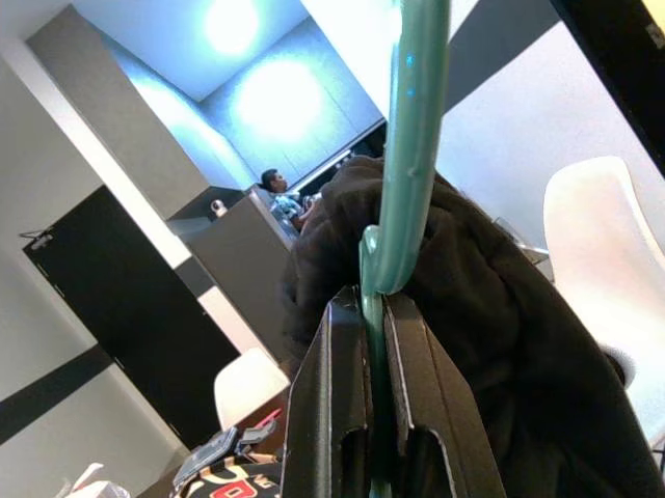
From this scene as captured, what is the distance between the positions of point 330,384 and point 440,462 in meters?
0.020

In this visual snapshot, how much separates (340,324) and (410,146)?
1.41 inches

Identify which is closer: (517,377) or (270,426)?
(517,377)

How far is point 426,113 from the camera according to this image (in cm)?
6.3

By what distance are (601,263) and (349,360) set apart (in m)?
0.954

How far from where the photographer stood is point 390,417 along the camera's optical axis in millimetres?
76

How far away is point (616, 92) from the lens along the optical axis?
1070 mm

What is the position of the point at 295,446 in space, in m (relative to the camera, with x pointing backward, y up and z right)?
(-0.066, -0.032, -0.006)

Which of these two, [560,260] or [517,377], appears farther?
[560,260]

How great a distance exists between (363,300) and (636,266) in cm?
90.1

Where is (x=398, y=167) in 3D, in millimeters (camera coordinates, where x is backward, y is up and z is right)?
(-66, 12, 10)

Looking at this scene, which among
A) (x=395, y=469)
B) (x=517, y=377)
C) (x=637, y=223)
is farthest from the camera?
(x=637, y=223)

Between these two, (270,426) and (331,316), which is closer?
(331,316)

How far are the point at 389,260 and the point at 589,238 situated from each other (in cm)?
94.2

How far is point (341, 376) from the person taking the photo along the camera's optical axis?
0.234ft

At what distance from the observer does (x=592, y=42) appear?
1.054m

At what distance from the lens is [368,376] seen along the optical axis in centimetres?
7.3

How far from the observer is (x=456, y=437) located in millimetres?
64

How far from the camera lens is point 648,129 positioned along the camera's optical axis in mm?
1078

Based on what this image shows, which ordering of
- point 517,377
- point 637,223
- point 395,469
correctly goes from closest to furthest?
1. point 395,469
2. point 517,377
3. point 637,223

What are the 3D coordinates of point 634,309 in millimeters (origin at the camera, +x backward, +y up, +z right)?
(-819, -130, 590)

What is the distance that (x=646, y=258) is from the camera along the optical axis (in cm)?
76.7

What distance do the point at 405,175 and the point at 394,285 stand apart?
0.027 meters
